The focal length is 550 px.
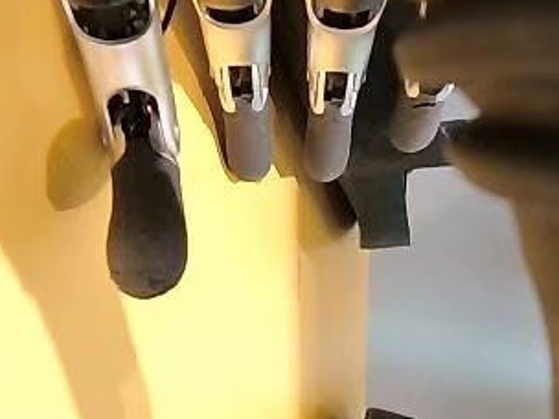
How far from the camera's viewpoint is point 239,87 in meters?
0.141

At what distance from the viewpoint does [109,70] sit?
0.101m

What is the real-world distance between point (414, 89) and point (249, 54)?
0.154 feet

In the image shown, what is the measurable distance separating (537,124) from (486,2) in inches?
0.50

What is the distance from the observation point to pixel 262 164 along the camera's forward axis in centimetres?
15.9

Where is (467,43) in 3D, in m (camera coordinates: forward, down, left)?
(0.056, -0.016, -0.019)

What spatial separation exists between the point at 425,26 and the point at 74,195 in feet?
0.212

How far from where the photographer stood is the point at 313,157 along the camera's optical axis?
0.170m

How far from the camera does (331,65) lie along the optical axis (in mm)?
152

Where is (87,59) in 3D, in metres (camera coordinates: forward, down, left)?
(0.100, -0.026, 0.033)

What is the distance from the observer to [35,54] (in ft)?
0.294

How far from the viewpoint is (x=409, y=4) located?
16.5 cm

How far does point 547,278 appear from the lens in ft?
0.197

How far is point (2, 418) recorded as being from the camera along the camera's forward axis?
0.263 ft

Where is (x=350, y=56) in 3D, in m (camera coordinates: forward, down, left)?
(0.147, -0.040, -0.019)
